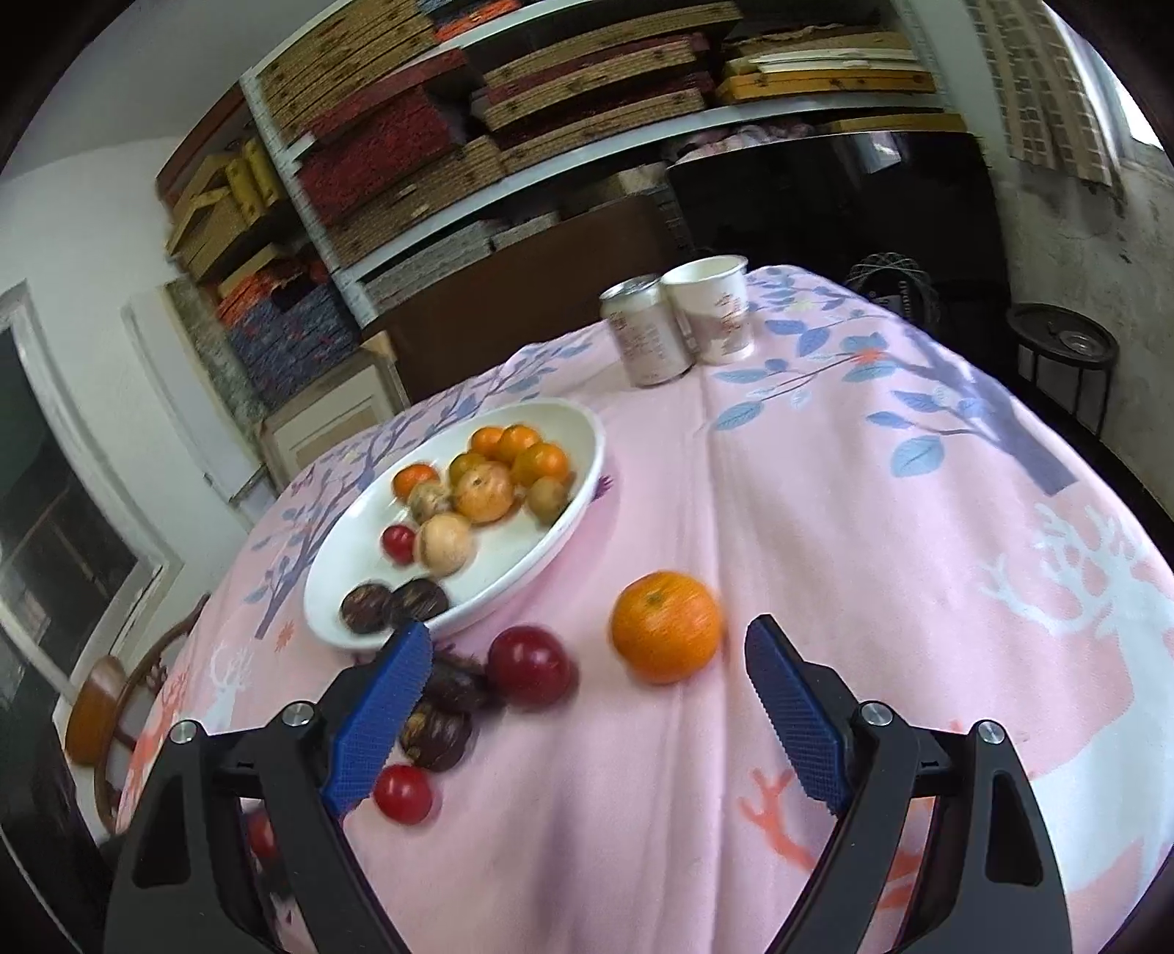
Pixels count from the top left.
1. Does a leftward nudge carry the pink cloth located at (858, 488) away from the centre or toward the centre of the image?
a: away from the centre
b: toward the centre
b
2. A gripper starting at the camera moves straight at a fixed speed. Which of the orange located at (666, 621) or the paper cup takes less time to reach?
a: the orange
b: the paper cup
a
